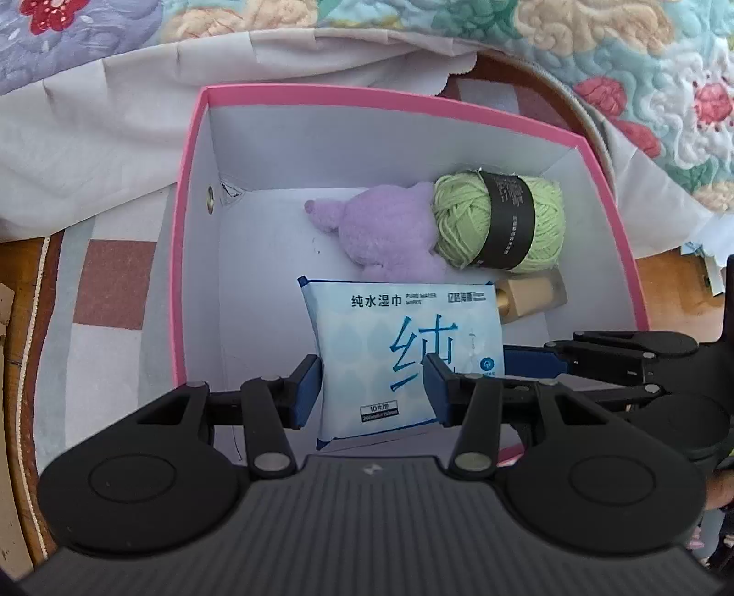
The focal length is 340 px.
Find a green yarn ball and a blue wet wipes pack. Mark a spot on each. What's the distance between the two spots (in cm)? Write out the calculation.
Green yarn ball: at (462, 212), depth: about 22.7 cm
Blue wet wipes pack: at (375, 332), depth: about 15.6 cm
Gap in the image plane: about 9.4 cm
Depth gap = 22.7 - 15.6 = 7.1 cm
Straight-line distance = sqrt(gap in the image plane^2 + depth gap^2) = sqrt(9.4^2 + 7.1^2) = 11.8 cm
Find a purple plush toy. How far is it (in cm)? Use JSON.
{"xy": [388, 232], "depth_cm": 23.2}
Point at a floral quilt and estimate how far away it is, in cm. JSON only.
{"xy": [597, 54], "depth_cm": 15.7}
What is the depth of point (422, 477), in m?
0.055
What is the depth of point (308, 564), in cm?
3.6
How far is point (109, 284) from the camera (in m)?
0.201
